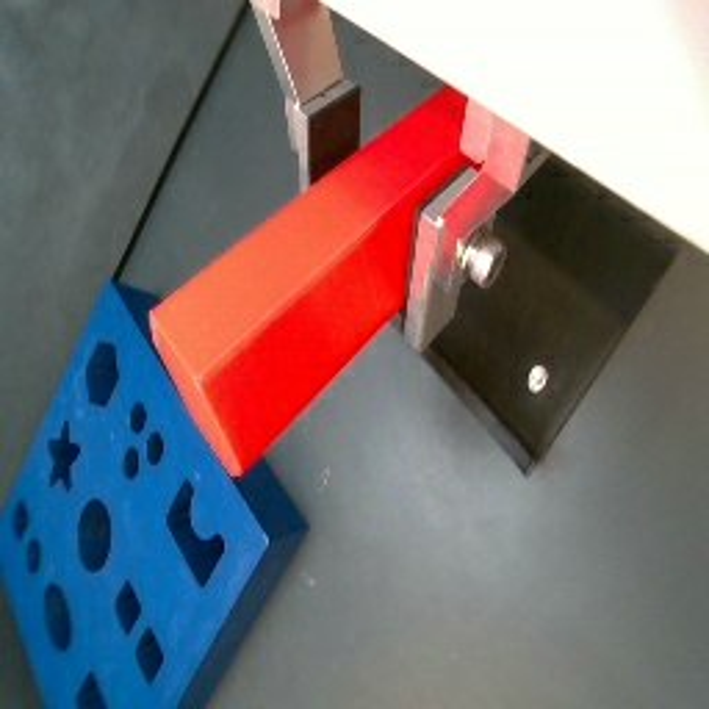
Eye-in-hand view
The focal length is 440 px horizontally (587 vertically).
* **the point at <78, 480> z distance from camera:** 35.6 centimeters.
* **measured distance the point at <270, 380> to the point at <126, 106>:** 37.2 centimeters.
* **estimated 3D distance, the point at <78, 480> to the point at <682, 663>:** 41.6 centimeters.
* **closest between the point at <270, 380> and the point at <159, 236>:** The point at <270, 380>.
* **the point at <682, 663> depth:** 21.6 centimeters.
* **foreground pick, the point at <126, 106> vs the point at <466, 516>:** The point at <466, 516>.
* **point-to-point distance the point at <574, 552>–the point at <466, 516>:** 6.0 centimeters.
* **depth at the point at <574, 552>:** 24.1 centimeters.
